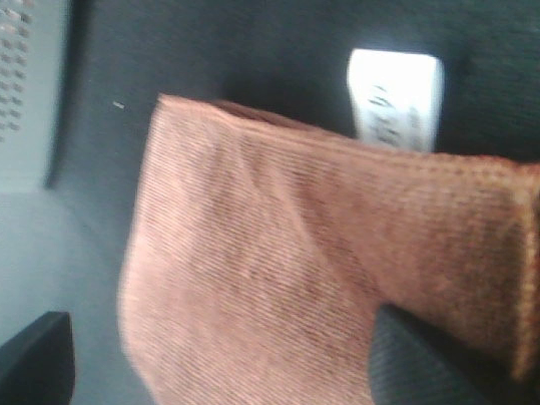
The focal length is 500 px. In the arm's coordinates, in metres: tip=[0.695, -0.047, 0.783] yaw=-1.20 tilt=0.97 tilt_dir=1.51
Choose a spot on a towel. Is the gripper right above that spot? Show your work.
Towel: pixel (290, 294)
Spot straight below the gripper: (304, 328)
Error right in the image ~ -0.005 m
Error up in the image ~ 0.008 m
Image right, in the arm's axes = (cos(yaw), sin(yaw)) = (cos(-1.20), sin(-1.20)) = (0.362, -0.932)
Image up, in the arm's axes = (-sin(yaw), cos(yaw)) = (0.932, 0.362)
Move = error right * image right + error up * image up = -0.005 * (0.362, -0.932) + 0.008 * (0.932, 0.362) = (0.006, 0.008) m
Goal = tip + move = (0.695, -0.047) + (0.006, 0.008) = (0.701, -0.039) m
Distance to move = sqrt(0.006**2 + 0.008**2) = 0.010 m
Lined up (within 0.02 m)? 0.010 < 0.02, so yes
